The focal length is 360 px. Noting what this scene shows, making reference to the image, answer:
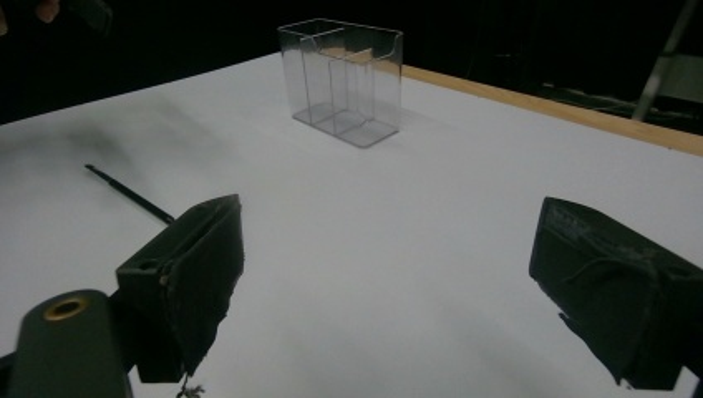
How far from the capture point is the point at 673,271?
0.060 m

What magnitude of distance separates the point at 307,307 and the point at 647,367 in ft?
0.575

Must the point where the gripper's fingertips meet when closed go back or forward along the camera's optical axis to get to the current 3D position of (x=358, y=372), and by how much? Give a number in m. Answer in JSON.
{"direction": "forward", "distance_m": 0.072}

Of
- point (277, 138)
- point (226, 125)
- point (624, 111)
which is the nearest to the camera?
point (277, 138)

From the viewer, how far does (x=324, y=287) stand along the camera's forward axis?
0.230 m

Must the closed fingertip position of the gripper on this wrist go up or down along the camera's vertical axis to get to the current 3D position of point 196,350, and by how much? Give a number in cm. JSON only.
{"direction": "down", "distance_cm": 2.2}

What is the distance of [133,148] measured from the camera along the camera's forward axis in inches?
15.72

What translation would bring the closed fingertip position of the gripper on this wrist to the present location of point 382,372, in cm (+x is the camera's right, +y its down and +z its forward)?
(0.8, 8.0, 7.2)

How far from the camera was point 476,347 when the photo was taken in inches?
7.52

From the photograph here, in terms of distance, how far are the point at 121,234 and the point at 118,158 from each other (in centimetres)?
14.1

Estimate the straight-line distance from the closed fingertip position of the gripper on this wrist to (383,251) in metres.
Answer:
0.143

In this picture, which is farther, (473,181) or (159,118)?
(159,118)

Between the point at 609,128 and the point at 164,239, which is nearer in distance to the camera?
the point at 164,239

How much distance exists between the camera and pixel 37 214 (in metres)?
0.311

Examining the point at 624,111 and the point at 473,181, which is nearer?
the point at 473,181

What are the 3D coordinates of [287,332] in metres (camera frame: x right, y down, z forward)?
(-0.036, 0.076, 0.206)

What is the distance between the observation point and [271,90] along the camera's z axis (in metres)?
0.514

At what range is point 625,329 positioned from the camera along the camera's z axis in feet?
0.222

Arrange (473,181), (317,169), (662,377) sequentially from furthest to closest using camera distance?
(317,169) > (473,181) > (662,377)

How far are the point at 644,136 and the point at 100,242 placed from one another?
54.1 cm

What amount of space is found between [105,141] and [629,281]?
0.493 metres

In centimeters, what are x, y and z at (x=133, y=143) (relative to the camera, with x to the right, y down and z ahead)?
(-24.8, -6.5, 40.9)

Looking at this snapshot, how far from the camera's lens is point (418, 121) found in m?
0.409

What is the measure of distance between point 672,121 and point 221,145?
198.9cm

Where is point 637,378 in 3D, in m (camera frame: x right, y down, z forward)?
(0.054, 0.034, 0.067)

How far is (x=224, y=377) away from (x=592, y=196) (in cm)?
29.3

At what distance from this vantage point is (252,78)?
0.562 m
